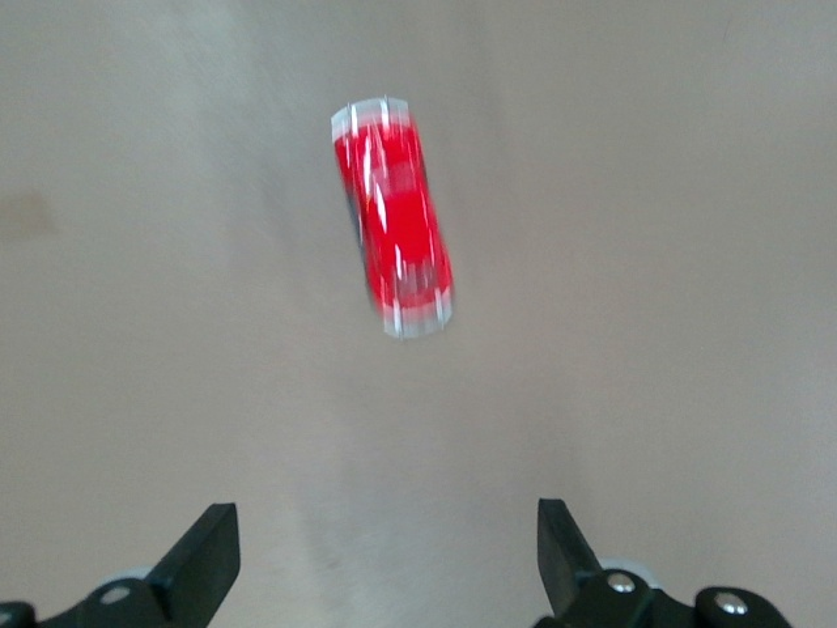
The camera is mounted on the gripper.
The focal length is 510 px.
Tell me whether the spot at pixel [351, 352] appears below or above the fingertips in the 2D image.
In the 2D image, the spot at pixel [351, 352] is above the fingertips.
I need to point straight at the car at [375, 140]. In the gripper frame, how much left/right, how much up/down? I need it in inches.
Shift 0.5 inches left and 5.7 inches up.
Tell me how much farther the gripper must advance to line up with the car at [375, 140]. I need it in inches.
Roughly 4.1 inches.
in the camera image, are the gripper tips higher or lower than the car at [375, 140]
In the camera image, the gripper tips appear lower than the car at [375, 140].
